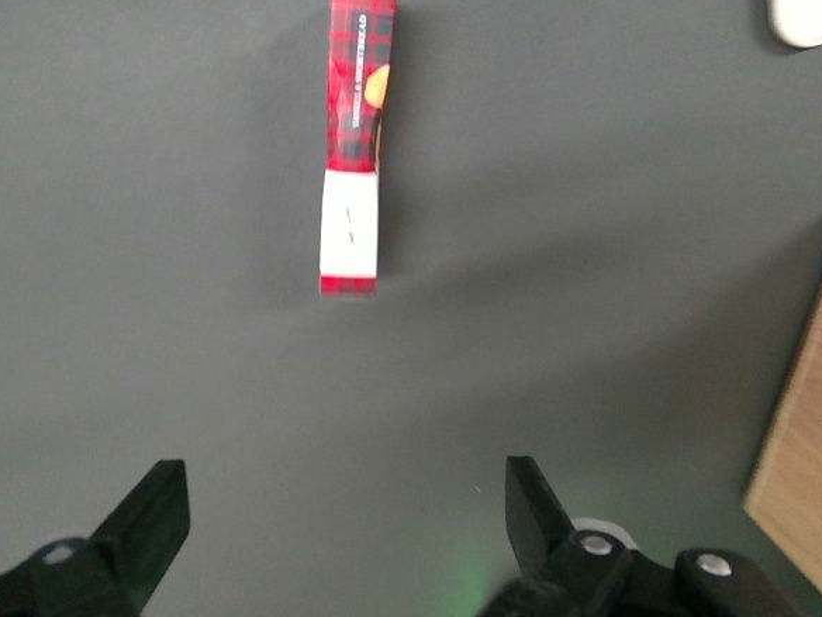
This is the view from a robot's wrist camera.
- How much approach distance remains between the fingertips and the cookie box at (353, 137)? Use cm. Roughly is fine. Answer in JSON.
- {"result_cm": 22}
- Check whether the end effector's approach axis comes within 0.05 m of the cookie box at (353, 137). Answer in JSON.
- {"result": false}
